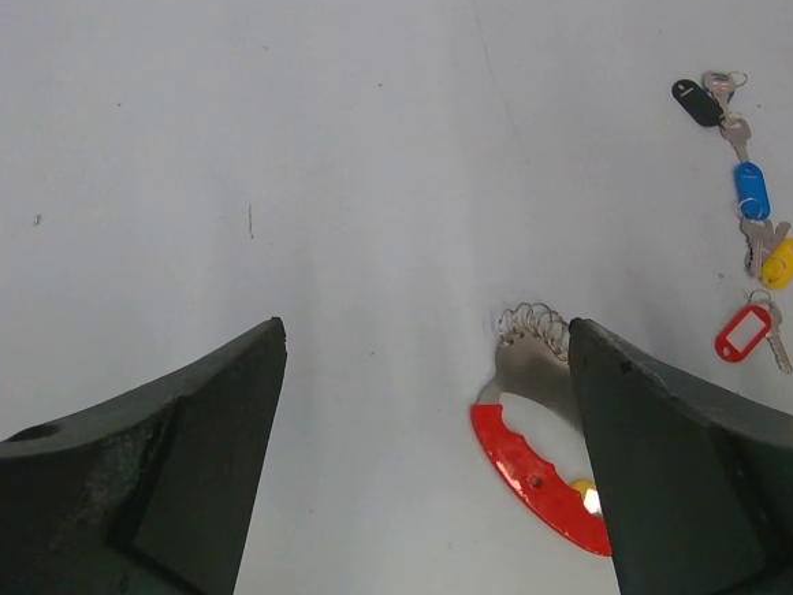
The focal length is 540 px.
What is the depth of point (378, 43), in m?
0.415
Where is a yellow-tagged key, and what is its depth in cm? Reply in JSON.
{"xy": [786, 260], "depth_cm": 38.3}
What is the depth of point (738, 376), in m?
0.360
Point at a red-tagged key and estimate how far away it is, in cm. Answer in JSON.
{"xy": [749, 327], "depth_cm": 36.9}
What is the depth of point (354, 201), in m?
0.372
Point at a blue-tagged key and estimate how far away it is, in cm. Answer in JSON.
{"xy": [752, 197], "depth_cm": 39.9}
